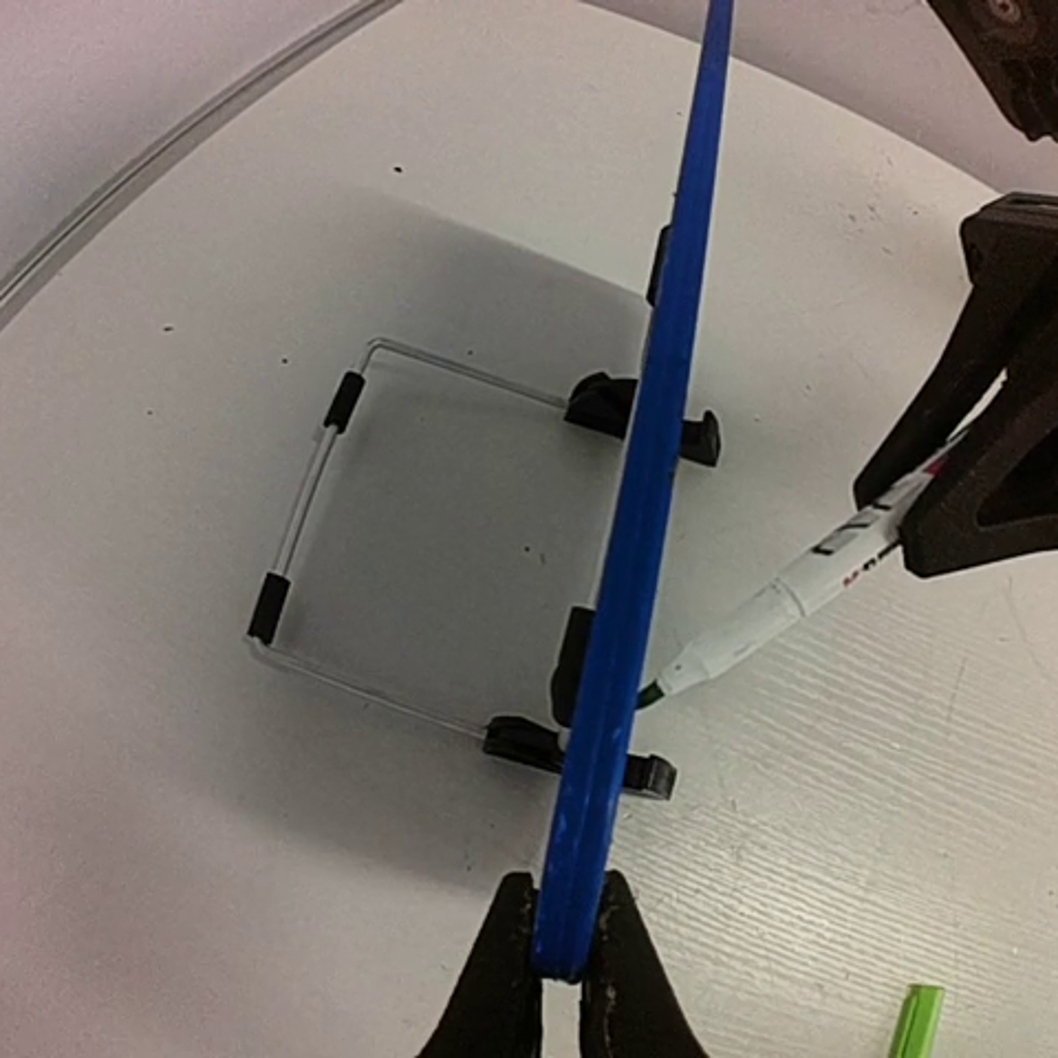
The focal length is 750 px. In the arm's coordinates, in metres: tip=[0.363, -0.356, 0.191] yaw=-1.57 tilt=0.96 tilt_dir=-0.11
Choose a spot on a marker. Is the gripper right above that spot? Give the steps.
Marker: at (856, 549)
Where the gripper would land: (572, 895)
Gap right in the image ≈ 0.055 m
Gap up in the image ≈ 0.059 m
Image right, in the arm's axes = (cos(yaw), sin(yaw)) = (cos(-1.57), sin(-1.57)) = (0.001, -1.000)
Image up, in the arm's axes = (-sin(yaw), cos(yaw)) = (1.000, 0.001)
Move = gap right * image right + gap up * image up = 0.055 * (0.001, -1.000) + 0.059 * (1.000, 0.001) = (0.059, -0.055) m
Goal = tip + move = (0.363, -0.356) + (0.059, -0.055) = (0.422, -0.411) m
Distance to move = sqrt(0.059^2 + (-0.055)^2) = 0.081 m
Lined up (within 0.02 m)? 0.081 >= 0.02, so no
